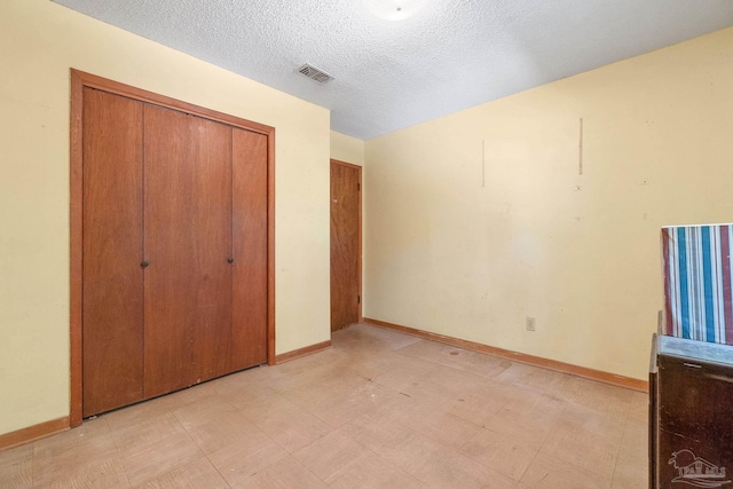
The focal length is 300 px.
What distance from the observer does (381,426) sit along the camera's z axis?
72.2 inches

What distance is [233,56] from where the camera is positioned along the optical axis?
2.27 metres

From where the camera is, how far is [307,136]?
302 cm

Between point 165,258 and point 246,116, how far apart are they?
135 cm

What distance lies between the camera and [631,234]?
2279 millimetres

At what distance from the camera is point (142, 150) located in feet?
6.82

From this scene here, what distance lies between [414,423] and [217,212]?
2126 mm

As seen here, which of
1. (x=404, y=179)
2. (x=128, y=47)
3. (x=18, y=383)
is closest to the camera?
(x=18, y=383)

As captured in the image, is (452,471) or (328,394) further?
(328,394)

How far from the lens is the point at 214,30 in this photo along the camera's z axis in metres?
1.98

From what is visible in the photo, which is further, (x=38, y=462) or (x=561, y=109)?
(x=561, y=109)

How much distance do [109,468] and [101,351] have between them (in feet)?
2.46

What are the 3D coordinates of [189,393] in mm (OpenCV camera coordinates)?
(-1327, 1117, 2242)

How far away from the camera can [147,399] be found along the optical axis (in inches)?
83.3

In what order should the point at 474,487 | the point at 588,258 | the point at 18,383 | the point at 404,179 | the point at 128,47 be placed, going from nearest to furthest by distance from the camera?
the point at 474,487 < the point at 18,383 < the point at 128,47 < the point at 588,258 < the point at 404,179

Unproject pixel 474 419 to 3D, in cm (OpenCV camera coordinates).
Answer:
(69, 112, 190)

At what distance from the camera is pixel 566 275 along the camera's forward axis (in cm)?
258

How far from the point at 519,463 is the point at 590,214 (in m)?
1.96

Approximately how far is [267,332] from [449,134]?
2804 mm

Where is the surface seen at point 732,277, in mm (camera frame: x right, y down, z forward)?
(1304, 118, 1065)

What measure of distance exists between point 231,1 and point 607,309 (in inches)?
133

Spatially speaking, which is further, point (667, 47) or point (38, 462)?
point (667, 47)

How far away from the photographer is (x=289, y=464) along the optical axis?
1.52 m
